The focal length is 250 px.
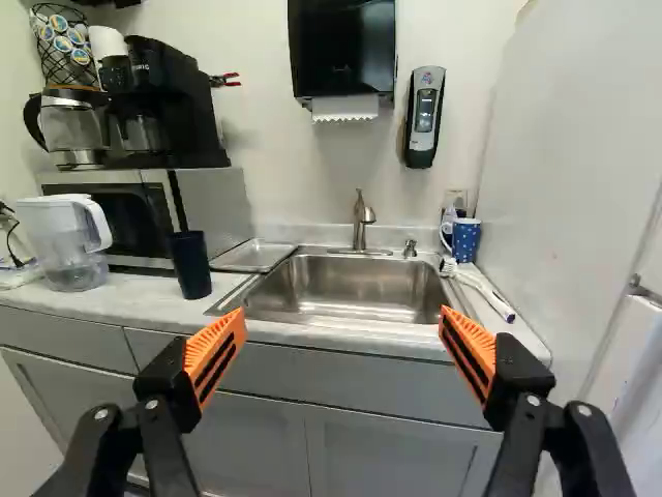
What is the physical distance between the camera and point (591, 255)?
14.46 inches

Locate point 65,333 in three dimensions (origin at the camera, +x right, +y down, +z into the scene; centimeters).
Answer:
(-74.2, 20.3, 64.7)

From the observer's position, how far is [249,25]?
0.85 m

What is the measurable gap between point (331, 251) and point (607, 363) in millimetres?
800

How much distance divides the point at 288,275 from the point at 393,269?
0.39 metres

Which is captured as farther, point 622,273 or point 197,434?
point 197,434

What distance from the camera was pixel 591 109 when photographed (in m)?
0.38

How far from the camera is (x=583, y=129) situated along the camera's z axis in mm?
395

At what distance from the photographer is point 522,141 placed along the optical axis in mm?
591

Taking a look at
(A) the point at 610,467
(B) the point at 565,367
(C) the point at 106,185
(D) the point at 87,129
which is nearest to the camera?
(A) the point at 610,467

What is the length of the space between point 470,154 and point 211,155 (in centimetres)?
90.8

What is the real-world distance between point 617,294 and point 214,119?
1.11 meters

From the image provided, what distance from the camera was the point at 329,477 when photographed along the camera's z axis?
670mm

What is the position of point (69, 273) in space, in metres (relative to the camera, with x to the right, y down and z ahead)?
(-0.746, 0.041, 0.663)

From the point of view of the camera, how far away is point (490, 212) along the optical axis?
0.75 m

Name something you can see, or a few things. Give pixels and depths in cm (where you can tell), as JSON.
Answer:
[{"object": "curved metal faucet", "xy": [360, 222], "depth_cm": 90.0}, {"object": "white lid", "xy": [52, 199]}]

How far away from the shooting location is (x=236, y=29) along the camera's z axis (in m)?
0.86

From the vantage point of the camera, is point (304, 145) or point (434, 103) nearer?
point (434, 103)
